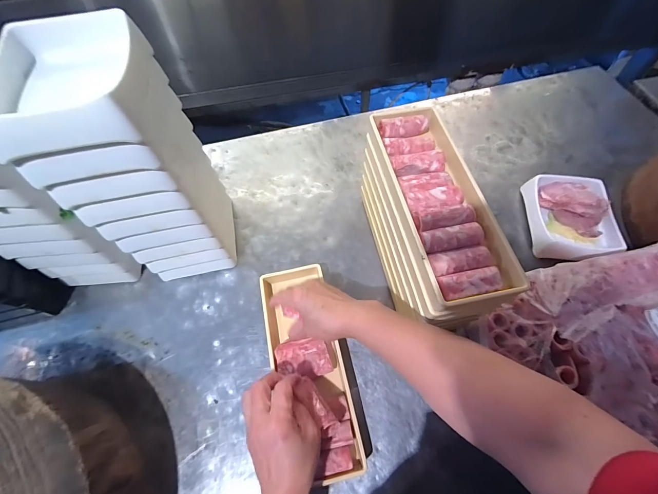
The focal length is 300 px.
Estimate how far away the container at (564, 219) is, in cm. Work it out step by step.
Edge pixels: (521, 186), (626, 249)
Actual size: about 21.7 cm
Apparent size = sqrt((626 - 521)^2 + (249 - 186)^2) = 122 px
Depth = focal length * actual size / apparent size = 300 * 21.7 / 122 = 53.4 cm
